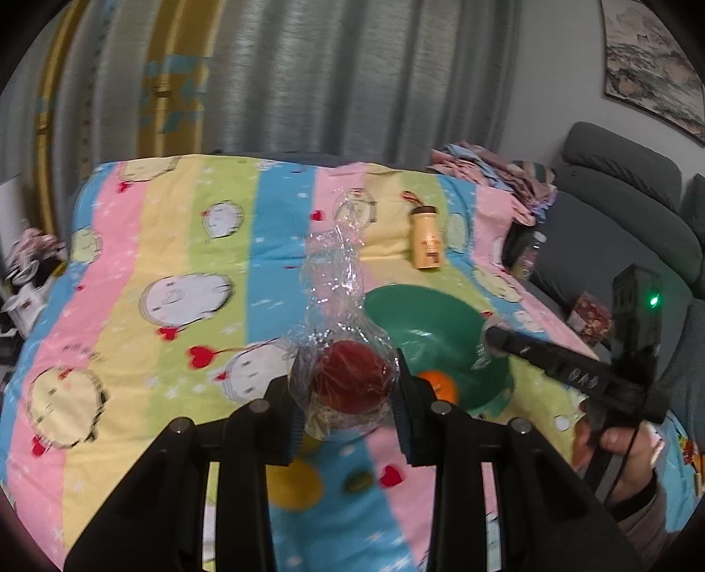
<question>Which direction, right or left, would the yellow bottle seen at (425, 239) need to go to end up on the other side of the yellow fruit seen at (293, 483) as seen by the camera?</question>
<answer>Left.</answer>
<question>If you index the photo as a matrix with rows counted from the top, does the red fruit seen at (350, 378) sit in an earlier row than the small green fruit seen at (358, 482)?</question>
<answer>Yes.</answer>
